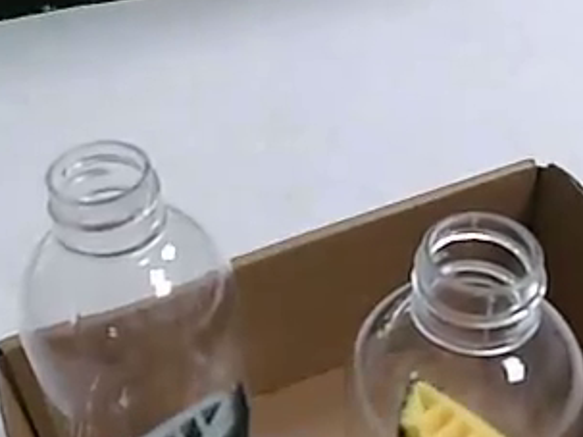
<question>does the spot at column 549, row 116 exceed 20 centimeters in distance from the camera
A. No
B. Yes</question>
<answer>B</answer>
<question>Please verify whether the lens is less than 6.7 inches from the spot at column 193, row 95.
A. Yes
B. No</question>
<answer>B</answer>
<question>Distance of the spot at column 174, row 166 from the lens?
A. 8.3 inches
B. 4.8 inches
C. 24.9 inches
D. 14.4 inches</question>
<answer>D</answer>
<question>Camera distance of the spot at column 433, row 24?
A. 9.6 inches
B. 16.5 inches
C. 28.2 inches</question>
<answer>B</answer>
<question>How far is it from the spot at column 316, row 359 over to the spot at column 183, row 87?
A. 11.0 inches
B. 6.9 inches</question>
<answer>B</answer>
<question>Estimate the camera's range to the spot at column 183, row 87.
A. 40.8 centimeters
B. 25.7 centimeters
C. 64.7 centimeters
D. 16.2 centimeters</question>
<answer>A</answer>
